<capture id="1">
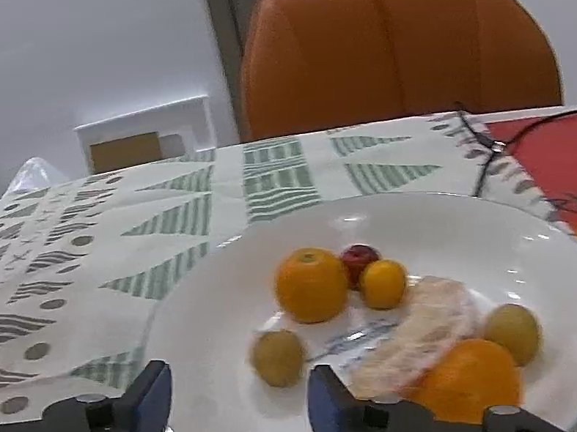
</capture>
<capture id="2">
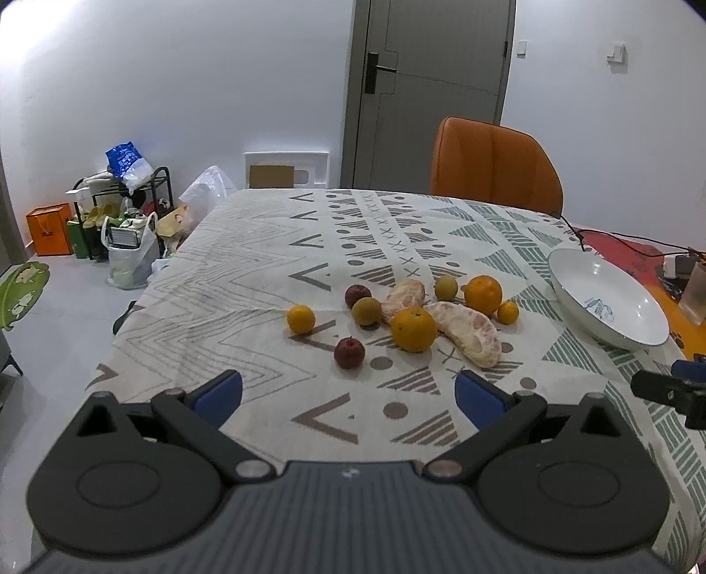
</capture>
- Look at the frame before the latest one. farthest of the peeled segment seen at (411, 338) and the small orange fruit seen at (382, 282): The small orange fruit
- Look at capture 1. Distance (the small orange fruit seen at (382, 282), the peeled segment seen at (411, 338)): 4.4 cm
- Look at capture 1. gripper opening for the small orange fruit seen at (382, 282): 2.5 cm
